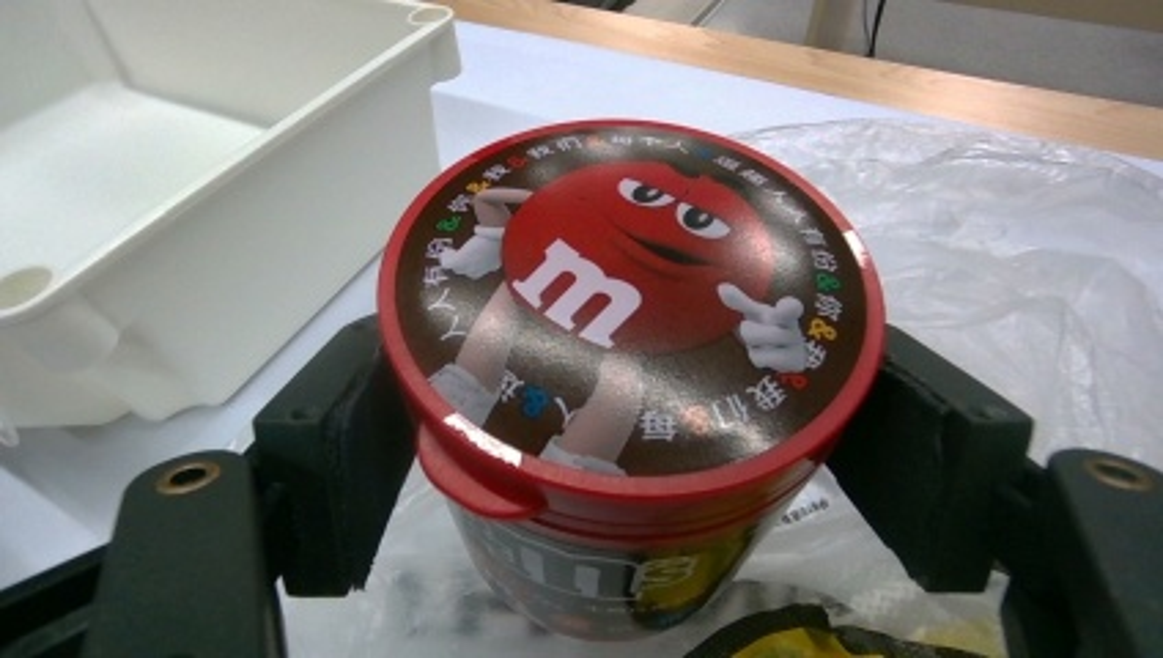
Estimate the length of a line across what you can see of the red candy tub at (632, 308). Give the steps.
Physical span ≈ 6.6 cm
Opposite edges: (415, 200), (789, 497)
Span in pixels = √((789 − 415)² + (497 − 200)²) = 478 px
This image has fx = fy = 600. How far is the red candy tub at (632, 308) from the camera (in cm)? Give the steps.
Depth = focal length × physical span ÷ span in pixels = 600 × 6.6 ÷ 478 = 8.3 cm
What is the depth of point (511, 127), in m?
0.333
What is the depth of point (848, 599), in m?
0.153
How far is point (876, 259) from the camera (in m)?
0.244
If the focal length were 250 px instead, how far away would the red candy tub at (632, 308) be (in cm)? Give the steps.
Depth = focal length × physical span ÷ span in pixels = 250 × 6.6 ÷ 478 = 3.5 cm
